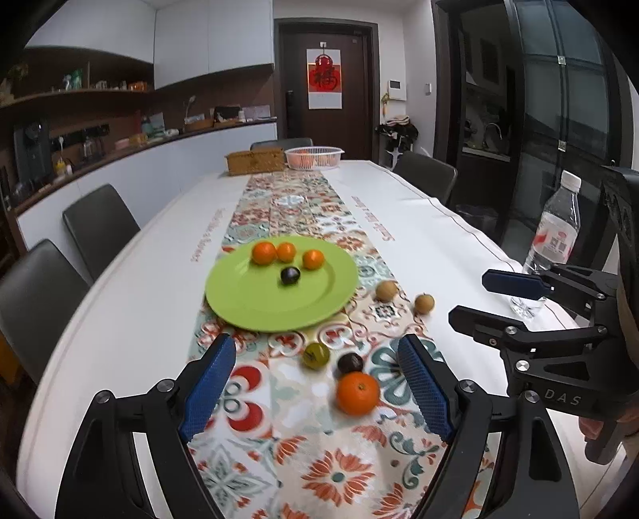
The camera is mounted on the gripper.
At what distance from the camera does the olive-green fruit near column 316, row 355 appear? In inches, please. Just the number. 9.1
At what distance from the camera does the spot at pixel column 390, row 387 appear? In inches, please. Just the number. 8.6
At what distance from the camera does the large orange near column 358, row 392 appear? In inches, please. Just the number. 7.4
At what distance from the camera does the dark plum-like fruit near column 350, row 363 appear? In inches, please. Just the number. 8.8
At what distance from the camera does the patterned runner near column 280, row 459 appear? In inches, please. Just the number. 6.4
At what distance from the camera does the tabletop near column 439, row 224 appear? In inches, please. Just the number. 21.0
